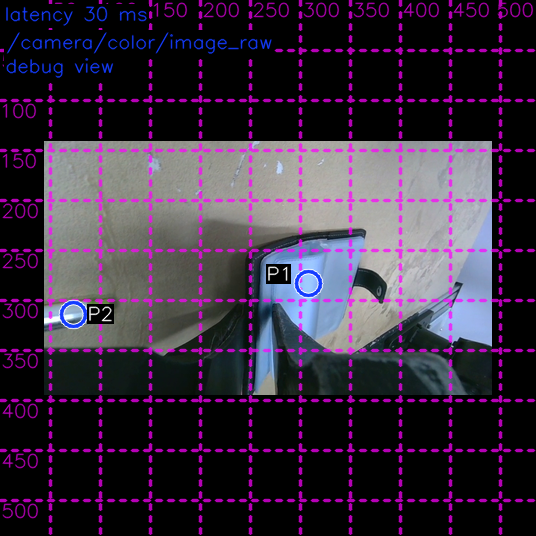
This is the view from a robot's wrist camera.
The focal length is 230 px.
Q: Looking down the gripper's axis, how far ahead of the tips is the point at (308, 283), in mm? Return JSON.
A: {"value_mm": 27}
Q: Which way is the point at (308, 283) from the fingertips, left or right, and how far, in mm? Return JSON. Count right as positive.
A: {"right_mm": 36}
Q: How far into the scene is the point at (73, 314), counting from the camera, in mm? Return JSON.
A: {"value_mm": 93}
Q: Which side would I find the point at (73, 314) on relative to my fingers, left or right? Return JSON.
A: {"value": "left"}
